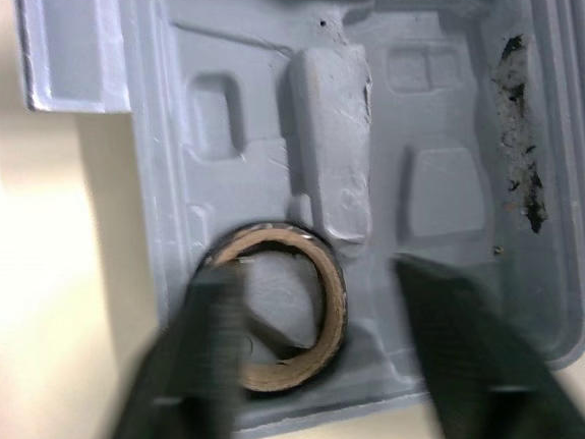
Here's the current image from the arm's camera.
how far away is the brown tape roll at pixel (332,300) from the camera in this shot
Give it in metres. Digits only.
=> 0.104
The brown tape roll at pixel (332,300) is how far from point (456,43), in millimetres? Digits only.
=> 88
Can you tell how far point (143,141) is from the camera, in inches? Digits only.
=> 3.7
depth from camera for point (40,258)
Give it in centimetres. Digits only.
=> 10.5
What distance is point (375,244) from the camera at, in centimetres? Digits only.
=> 11.8
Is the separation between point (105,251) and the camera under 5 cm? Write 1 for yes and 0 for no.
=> 0
